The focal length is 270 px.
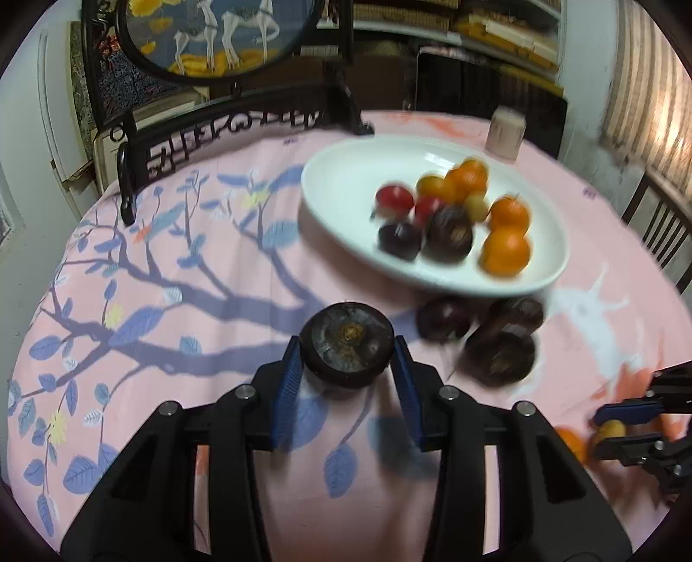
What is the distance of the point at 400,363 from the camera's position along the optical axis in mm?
98

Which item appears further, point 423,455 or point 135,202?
point 135,202

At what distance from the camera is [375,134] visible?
40.7cm

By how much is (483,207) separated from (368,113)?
42.3 centimetres

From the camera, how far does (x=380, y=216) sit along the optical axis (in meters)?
0.22

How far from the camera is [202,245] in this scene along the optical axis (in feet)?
0.68

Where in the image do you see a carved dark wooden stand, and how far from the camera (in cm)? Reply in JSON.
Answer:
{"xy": [242, 126], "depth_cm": 33.2}

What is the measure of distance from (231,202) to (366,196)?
138 mm

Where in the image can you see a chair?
(662, 225)

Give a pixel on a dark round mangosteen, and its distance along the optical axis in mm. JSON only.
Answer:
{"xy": [347, 343], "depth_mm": 109}

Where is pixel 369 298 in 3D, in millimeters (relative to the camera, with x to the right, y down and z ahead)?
(15, 15, 173)

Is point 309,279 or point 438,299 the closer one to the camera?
point 438,299

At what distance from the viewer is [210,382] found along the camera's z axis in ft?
0.42

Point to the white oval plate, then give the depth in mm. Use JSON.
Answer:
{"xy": [346, 190], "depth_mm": 246}

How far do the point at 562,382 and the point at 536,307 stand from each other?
0.06m

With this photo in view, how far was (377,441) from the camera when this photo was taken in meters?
0.11

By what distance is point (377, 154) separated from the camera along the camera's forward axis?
29.2cm

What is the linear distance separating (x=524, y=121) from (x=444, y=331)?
44.0cm

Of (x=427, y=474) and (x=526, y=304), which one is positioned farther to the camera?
(x=526, y=304)

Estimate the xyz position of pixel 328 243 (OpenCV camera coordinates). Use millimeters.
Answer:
(-14, -24, 206)

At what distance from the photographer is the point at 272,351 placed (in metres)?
0.14
